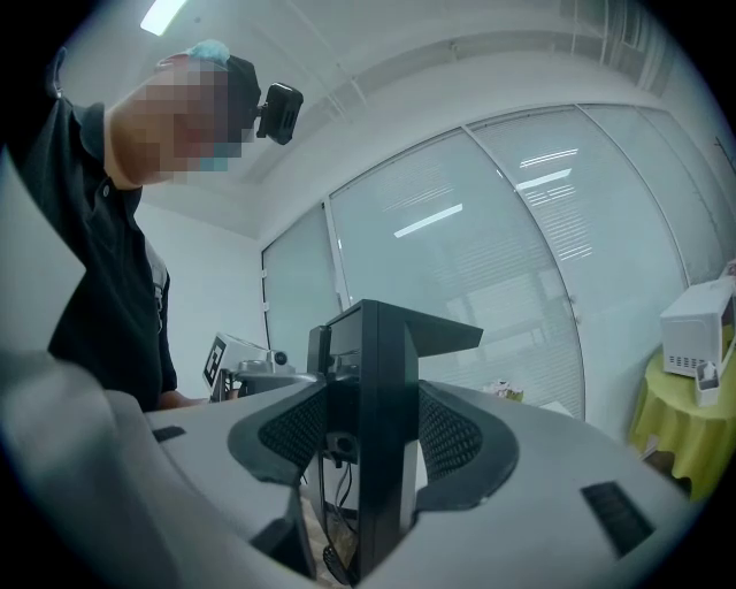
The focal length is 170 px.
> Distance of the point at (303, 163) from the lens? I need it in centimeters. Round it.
Looks like 144 cm.
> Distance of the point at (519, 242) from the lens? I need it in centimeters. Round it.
Looks like 64 cm.
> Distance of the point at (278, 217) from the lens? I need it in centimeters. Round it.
Looks like 147 cm.
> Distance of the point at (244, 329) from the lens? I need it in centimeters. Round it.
Looks like 124 cm.
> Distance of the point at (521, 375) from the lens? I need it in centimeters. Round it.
Looks like 57 cm.
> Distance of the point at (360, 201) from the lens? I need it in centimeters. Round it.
Looks like 108 cm.
